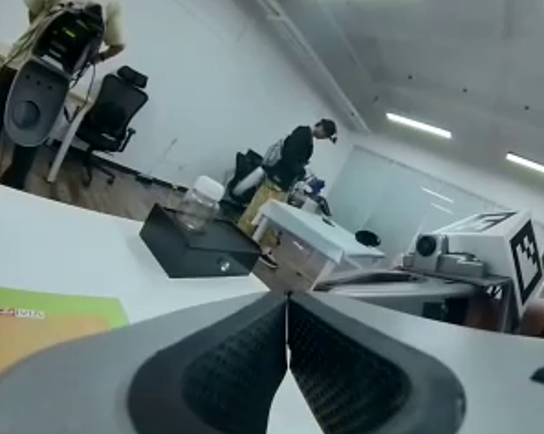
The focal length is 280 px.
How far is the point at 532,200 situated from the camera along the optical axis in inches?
149.93

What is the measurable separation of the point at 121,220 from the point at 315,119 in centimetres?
509.9

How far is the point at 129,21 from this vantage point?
2.32m

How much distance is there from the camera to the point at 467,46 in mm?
2688

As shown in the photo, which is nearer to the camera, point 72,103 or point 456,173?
point 72,103

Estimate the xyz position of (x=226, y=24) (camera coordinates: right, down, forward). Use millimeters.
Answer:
(-638, -2509, 3066)

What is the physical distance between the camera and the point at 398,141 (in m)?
5.54

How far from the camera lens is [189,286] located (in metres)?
0.51

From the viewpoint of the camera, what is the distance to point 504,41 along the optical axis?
221.8 centimetres

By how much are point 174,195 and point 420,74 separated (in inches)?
173.09

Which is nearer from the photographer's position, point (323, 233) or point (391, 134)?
point (323, 233)

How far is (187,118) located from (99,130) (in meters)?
1.22

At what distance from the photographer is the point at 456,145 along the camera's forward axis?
4.79 metres

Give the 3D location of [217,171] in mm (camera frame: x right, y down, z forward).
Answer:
(-848, -687, 4168)

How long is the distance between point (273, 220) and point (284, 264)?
1252 mm

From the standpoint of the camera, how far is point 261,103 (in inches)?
161.68

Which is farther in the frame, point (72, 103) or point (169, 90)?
point (169, 90)

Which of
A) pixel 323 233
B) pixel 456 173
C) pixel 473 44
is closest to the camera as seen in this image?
pixel 323 233

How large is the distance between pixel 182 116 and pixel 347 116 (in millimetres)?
3918

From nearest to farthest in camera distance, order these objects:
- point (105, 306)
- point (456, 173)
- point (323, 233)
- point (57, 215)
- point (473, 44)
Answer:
point (105, 306)
point (57, 215)
point (323, 233)
point (473, 44)
point (456, 173)

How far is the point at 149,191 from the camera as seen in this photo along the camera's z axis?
317.2 cm

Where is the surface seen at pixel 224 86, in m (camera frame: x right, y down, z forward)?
(-0.683, -1.789, 3.535)

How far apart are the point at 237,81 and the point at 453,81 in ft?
11.43
